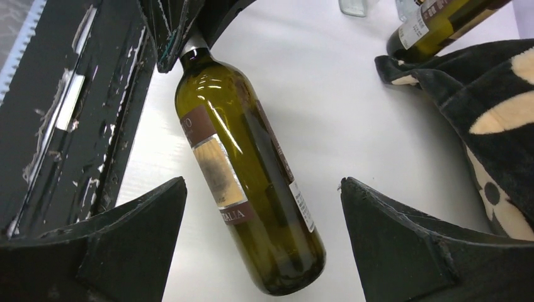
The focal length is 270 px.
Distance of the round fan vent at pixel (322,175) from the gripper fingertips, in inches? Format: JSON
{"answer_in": null}
Current distance from fingertips to the bottle at pixel (245,189), in inches? Format: JSON
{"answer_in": 2.5}
